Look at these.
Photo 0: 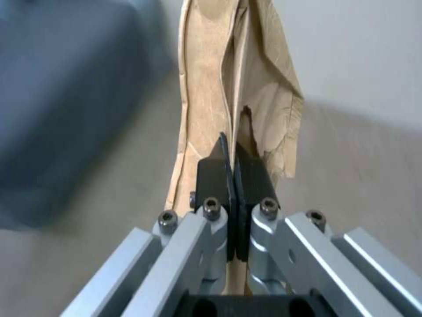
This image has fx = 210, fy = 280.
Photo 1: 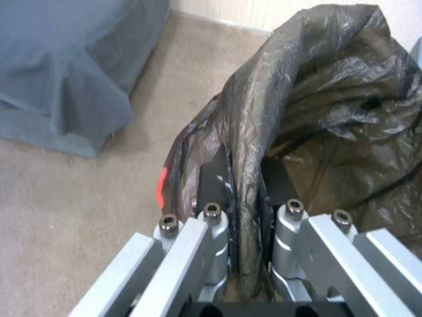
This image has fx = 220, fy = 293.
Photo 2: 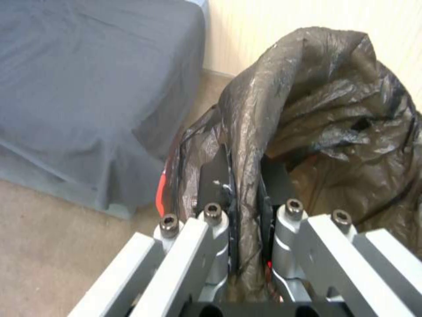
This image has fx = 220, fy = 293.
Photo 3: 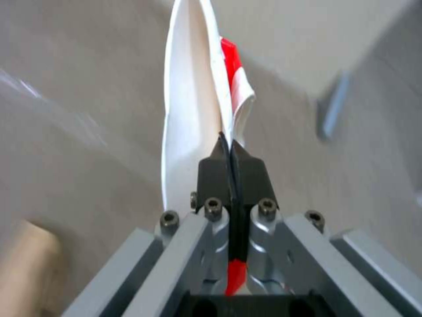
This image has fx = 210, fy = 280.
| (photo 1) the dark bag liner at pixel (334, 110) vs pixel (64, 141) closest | the dark bag liner at pixel (334, 110) |
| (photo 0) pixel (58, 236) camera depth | 617 mm |
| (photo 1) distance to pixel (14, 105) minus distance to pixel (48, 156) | -175 mm |
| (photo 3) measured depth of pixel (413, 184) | 760 mm |
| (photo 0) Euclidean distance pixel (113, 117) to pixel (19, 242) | 371 mm |
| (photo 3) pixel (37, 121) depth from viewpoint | 431 mm |
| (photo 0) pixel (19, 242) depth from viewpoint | 610 mm |
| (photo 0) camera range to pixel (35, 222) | 558 mm |
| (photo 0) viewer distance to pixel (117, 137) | 736 mm |
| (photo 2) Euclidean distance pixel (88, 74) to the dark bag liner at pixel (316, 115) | 528 mm |
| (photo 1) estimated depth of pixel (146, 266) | 80 mm |
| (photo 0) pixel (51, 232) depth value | 617 mm |
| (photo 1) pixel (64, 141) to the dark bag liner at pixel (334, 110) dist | 640 mm |
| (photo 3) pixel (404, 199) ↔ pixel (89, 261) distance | 910 mm |
